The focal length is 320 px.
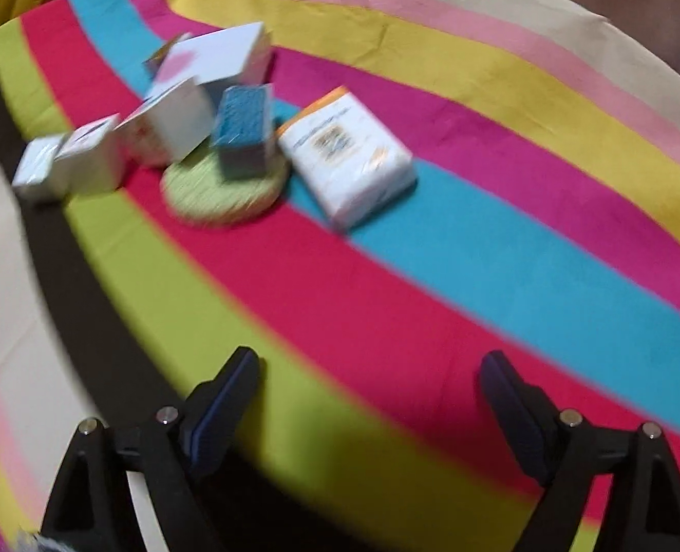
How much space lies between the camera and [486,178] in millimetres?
144

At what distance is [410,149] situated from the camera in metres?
0.16

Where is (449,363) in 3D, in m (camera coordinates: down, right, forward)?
(0.034, 0.041, 0.113)

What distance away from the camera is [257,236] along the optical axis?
146mm

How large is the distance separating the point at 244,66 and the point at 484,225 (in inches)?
6.81

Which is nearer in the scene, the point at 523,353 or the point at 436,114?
the point at 523,353

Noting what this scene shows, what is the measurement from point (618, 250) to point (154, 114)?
0.25 metres

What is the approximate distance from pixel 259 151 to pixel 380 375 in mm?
113

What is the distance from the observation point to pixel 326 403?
0.348ft

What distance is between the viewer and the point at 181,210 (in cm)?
14.7

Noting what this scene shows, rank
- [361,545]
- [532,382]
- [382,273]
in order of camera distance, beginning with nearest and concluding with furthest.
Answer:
[361,545] < [532,382] < [382,273]

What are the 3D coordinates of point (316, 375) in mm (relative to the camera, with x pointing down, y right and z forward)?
(36, -9, 112)

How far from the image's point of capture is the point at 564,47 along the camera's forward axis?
0.11 metres

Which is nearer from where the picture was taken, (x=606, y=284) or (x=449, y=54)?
(x=606, y=284)

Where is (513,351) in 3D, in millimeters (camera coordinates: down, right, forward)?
(31, 69, 111)

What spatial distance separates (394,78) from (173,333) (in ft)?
0.60

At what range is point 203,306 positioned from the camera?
125 millimetres

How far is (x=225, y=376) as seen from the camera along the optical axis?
3.69 inches

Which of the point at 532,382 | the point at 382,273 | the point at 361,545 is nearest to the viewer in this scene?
the point at 361,545

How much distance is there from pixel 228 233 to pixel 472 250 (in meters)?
0.11

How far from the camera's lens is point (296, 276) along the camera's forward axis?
0.13 meters

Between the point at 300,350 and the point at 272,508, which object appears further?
the point at 300,350
